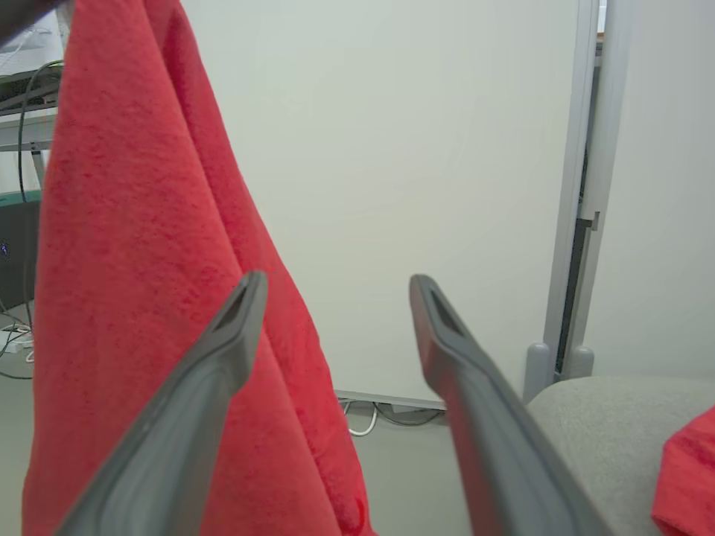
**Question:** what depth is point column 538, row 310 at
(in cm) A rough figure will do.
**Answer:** 72cm

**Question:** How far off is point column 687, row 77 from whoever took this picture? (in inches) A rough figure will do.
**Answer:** 22in

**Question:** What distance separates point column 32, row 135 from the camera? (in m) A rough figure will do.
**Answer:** 0.98m

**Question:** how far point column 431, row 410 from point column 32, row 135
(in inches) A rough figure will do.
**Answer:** 53in

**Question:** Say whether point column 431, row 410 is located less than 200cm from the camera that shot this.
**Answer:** yep

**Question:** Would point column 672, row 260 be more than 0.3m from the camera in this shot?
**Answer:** yep

